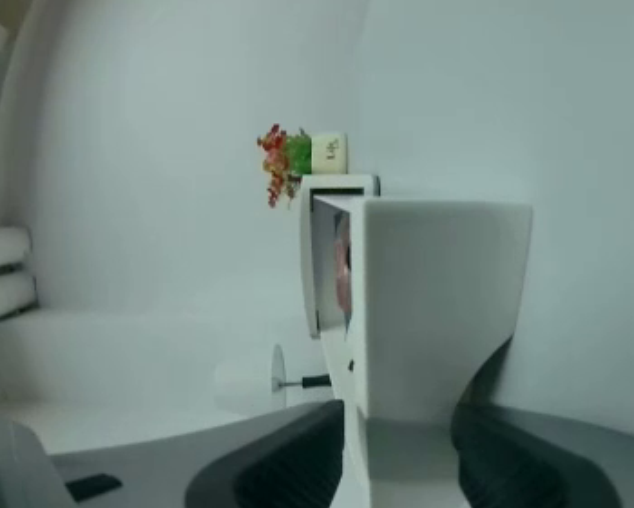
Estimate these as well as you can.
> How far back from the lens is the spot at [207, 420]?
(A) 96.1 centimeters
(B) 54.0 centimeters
A
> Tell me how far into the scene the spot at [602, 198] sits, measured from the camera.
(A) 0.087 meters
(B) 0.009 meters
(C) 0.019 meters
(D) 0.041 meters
D
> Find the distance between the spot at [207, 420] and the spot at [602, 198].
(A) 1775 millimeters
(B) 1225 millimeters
B
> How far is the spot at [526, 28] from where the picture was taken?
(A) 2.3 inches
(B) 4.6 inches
A
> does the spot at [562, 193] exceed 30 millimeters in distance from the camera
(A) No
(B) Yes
B
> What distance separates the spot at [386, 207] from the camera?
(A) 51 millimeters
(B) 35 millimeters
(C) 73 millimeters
C
